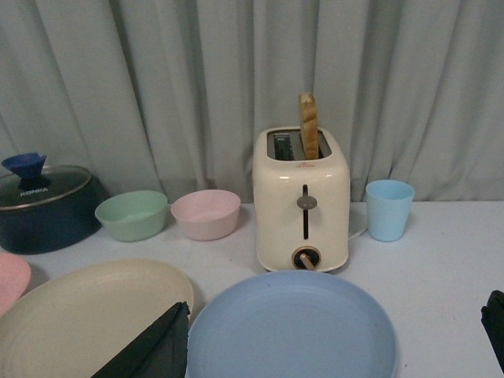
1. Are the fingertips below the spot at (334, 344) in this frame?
no
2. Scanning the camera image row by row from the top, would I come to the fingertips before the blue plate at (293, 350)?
yes
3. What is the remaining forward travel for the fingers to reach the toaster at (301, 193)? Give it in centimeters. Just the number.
33.2
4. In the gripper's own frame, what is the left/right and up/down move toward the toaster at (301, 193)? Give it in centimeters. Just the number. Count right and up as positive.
0.2, -12.4
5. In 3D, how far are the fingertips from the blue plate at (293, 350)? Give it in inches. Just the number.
12.9
